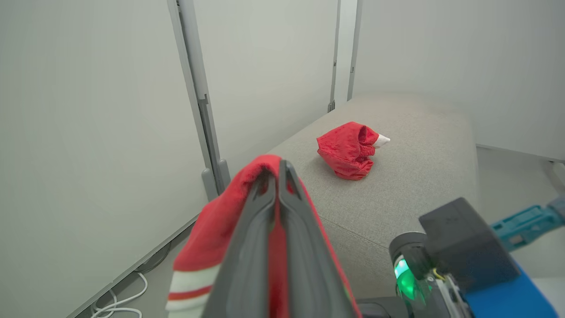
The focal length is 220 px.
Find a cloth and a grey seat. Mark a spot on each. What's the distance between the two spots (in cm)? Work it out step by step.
Cloth: at (348, 142), depth ≈ 45.0 cm
Grey seat: at (422, 175), depth ≈ 49.3 cm
Difference across the image ≈ 20.1 cm
Depth difference = 49.3 - 45.0 = 4.3 cm
Straight-line distance = sqrt(difference across the image^2 + depth difference^2) = sqrt(20.1^2 + 4.3^2) = 20.6 cm
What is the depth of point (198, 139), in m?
0.73
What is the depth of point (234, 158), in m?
0.91
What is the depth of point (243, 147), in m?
0.93
